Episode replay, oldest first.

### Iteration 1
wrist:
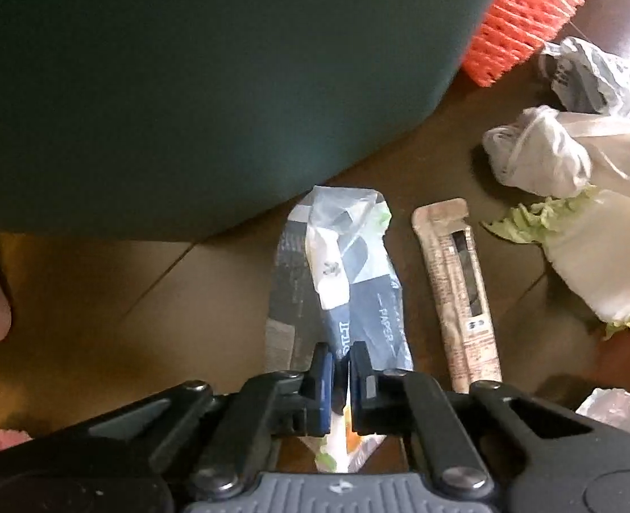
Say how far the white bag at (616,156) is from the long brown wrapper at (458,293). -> around 11 cm
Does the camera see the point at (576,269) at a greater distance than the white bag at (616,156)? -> yes
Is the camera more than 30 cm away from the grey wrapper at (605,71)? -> no
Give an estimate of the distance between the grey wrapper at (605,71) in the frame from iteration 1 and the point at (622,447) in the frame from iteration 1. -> around 21 cm

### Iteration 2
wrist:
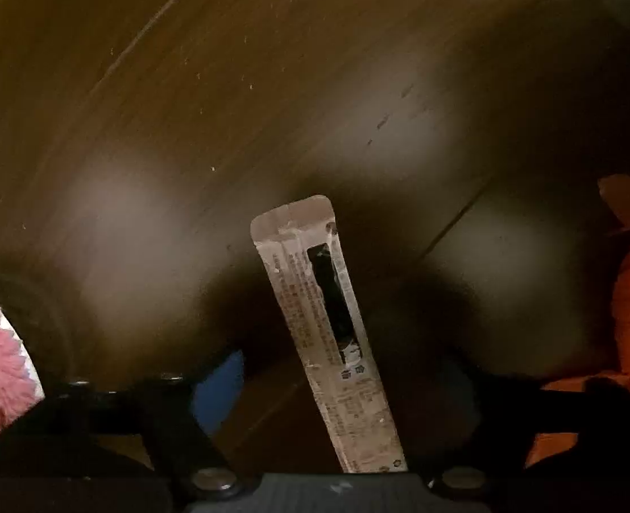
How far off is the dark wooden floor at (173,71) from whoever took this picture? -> around 12 cm
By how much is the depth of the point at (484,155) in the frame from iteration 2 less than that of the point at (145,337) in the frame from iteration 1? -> 11 cm
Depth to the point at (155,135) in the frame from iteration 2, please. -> around 13 cm
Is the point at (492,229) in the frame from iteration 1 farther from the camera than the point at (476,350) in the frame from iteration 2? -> yes
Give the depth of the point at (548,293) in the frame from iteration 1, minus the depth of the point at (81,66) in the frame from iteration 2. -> 9 cm
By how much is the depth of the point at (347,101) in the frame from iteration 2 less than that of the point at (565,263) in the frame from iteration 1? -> 8 cm
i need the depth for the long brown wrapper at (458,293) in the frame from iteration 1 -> around 20 cm
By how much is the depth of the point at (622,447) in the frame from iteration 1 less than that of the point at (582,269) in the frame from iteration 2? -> 8 cm
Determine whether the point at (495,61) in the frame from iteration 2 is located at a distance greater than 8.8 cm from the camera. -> yes
